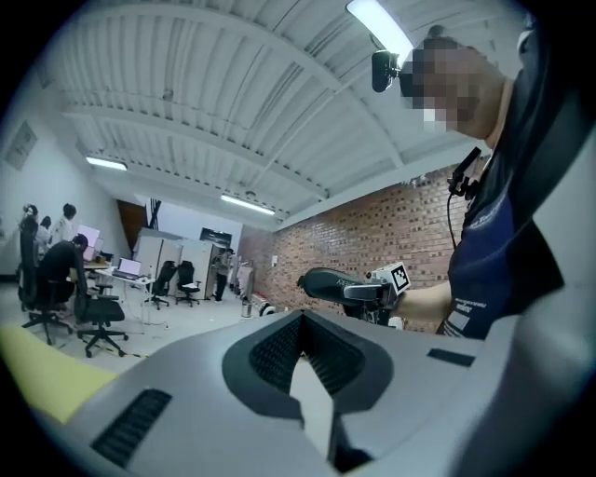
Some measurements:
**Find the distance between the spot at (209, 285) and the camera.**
4.038 metres.

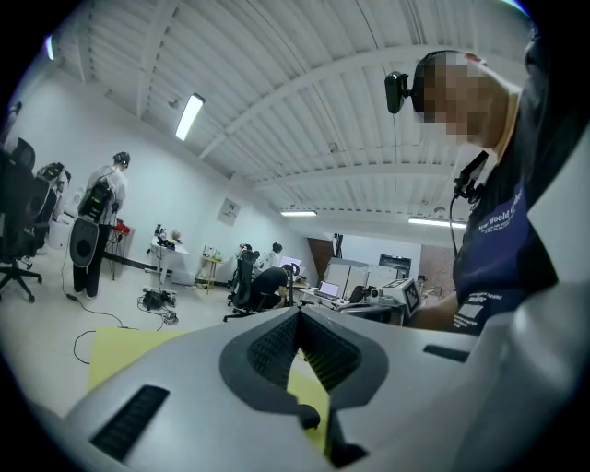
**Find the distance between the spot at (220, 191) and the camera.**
3.124 metres.

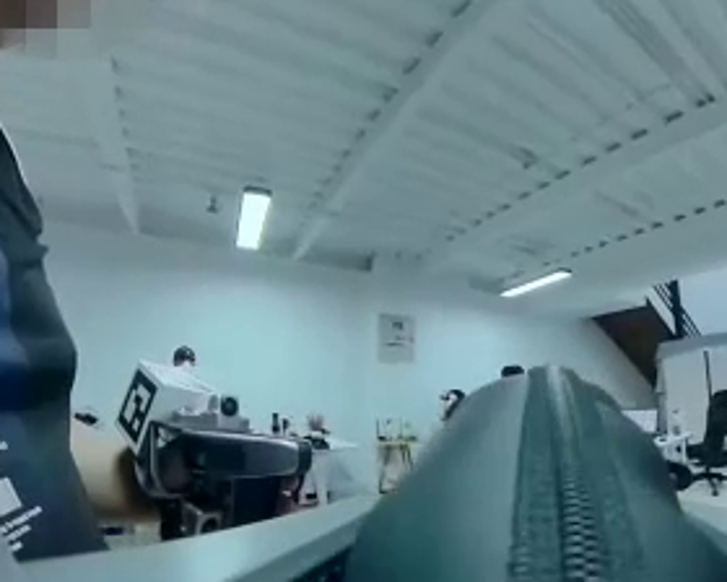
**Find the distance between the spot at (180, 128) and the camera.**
2.845 metres.

